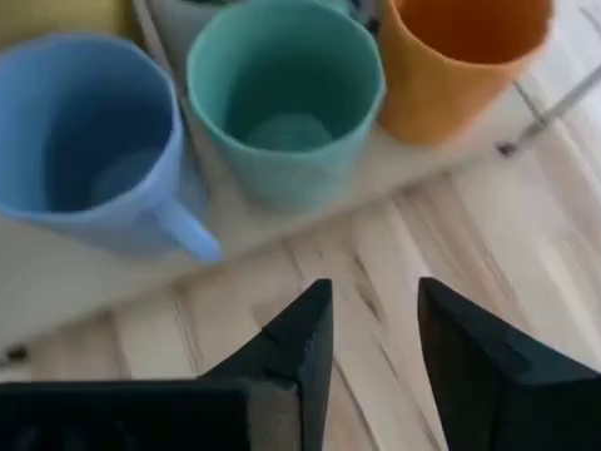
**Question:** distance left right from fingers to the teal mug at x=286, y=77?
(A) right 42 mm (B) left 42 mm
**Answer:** B

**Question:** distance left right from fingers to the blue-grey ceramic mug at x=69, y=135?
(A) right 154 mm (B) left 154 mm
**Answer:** B

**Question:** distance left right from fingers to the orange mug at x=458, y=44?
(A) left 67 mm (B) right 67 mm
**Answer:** B

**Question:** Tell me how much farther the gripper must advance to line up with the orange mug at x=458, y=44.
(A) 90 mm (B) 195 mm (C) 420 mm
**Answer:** B

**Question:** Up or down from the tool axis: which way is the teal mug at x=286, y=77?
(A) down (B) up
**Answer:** B

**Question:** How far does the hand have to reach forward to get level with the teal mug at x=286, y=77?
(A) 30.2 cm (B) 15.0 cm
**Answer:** B

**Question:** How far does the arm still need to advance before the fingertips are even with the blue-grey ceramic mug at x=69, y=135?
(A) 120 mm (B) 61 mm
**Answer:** A

